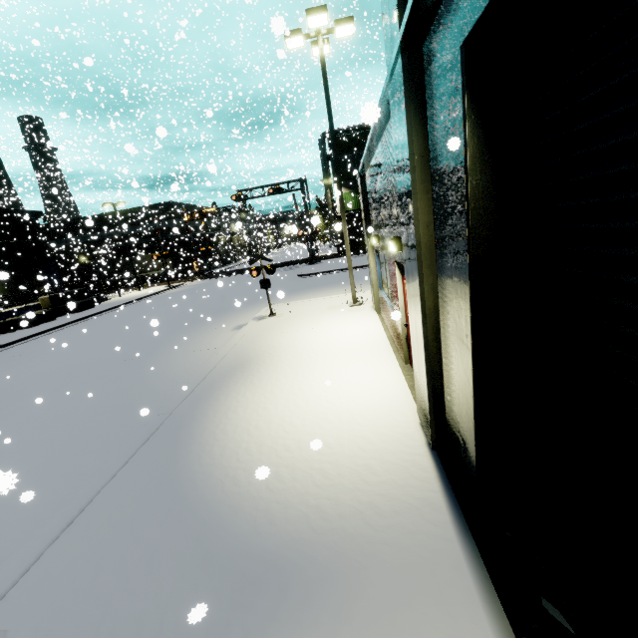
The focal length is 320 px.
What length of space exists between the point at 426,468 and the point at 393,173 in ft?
16.0

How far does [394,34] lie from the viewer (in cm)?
347

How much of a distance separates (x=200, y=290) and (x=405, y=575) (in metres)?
30.5

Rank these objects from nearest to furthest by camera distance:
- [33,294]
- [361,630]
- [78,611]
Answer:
1. [361,630]
2. [78,611]
3. [33,294]

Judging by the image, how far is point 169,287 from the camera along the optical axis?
117ft

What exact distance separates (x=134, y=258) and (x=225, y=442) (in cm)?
4606

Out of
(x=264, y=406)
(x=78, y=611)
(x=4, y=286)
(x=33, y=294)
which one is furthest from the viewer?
(x=33, y=294)

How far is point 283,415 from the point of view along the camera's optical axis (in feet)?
19.9

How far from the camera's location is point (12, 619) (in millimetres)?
3184

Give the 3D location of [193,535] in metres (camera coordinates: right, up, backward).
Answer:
(-1.48, -2.57, -3.79)

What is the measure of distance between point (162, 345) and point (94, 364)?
247cm

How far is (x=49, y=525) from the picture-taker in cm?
426

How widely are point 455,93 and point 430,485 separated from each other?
414 cm

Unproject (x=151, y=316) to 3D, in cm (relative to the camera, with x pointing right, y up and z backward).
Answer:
(-1097, 16, -2083)

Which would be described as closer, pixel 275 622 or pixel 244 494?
pixel 275 622

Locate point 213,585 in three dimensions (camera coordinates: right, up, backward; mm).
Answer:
(-1051, -2665, -3188)

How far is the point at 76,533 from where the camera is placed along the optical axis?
4102 mm

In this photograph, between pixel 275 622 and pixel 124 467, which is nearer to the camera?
pixel 275 622

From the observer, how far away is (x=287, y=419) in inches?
232

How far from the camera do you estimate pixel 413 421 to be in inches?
206

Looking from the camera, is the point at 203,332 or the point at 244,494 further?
the point at 203,332

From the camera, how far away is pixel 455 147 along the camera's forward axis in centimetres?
226

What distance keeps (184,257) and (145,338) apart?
36073 millimetres
